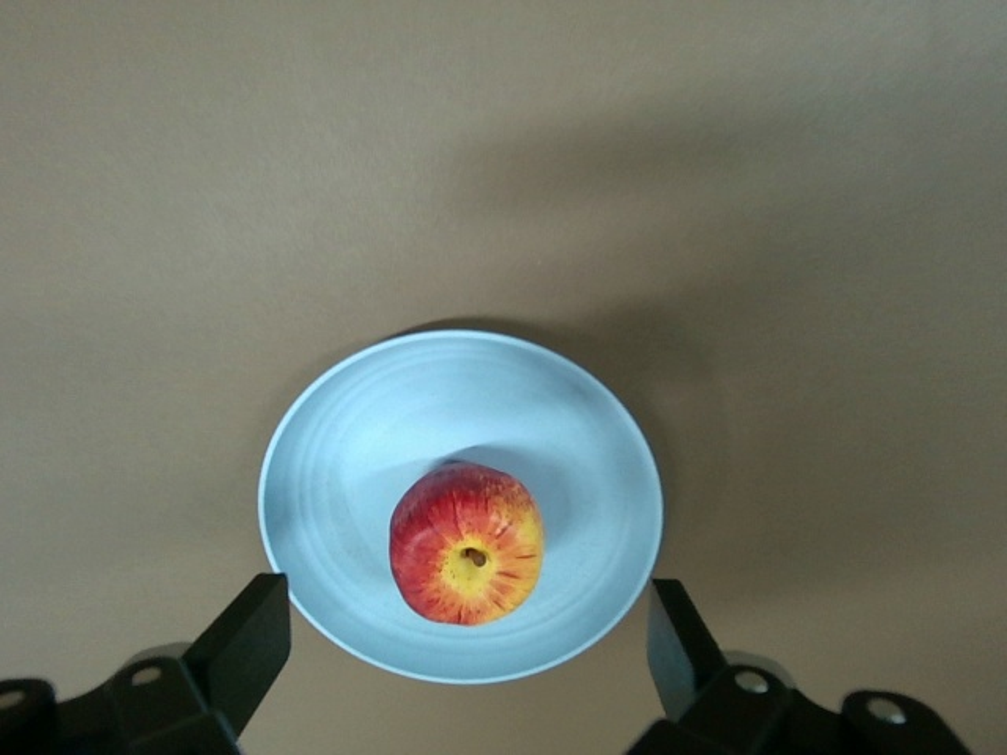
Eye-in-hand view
Q1. Should I tell someone to clear more table space for the light blue plate at 425,400 than for the apple at 466,549?
A1. yes

Q2. With a close-up lens at one fixed working distance, which of the light blue plate at 425,400 or the apple at 466,549 would take more scanning to image completely?
A2. the light blue plate

